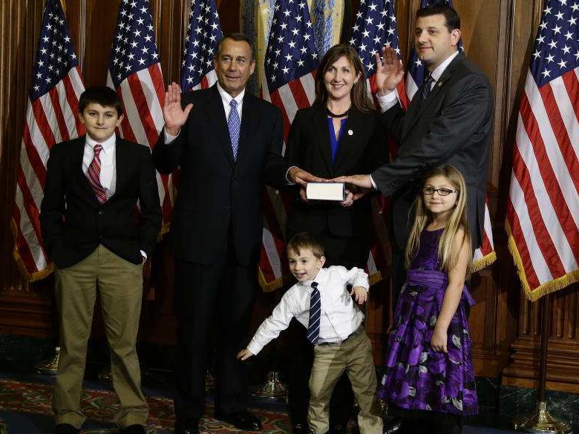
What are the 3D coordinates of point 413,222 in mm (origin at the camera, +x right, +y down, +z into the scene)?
(613, 29, 3470)

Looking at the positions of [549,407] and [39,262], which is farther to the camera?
[39,262]

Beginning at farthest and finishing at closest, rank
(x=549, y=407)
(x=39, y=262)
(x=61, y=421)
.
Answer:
(x=39, y=262) > (x=549, y=407) > (x=61, y=421)

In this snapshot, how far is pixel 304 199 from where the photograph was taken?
3.62 m

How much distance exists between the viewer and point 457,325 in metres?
3.25

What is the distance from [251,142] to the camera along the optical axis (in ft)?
12.4

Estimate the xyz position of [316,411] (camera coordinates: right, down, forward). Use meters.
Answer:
(0.14, 0.99, 3.58)

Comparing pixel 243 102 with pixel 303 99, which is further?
pixel 303 99

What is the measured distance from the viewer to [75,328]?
141 inches

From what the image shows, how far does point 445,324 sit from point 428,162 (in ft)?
2.58

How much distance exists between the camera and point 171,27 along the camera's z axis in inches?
200

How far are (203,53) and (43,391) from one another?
2.43 m

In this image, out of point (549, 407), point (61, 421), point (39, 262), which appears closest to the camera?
point (61, 421)

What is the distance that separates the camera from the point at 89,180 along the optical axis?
357cm

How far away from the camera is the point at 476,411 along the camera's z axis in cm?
321

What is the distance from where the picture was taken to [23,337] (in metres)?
5.40

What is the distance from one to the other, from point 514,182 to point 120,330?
2412mm

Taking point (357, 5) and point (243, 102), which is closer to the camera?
point (243, 102)

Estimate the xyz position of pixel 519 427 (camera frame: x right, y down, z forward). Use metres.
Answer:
(1.33, 1.22, 4.08)

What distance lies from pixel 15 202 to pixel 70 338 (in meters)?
1.94

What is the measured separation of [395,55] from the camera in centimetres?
390

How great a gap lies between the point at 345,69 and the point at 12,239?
9.82ft

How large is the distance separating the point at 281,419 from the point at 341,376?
64 centimetres
